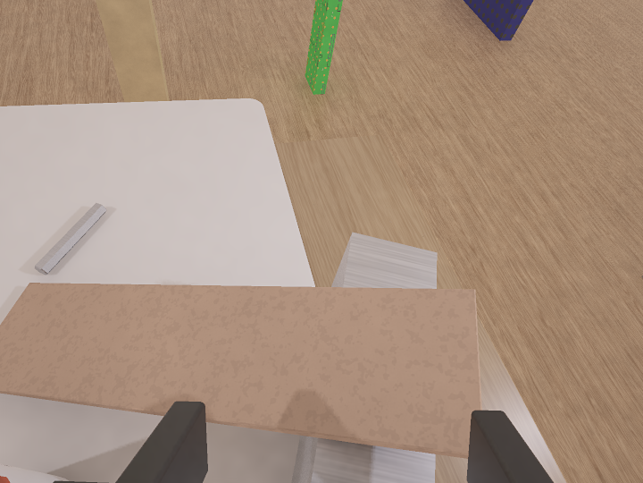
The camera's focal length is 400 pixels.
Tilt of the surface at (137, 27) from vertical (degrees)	0
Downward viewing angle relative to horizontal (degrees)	55
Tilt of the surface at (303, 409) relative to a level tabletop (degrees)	25
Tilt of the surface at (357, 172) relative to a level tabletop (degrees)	0
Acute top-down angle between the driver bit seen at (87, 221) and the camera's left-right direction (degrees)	69
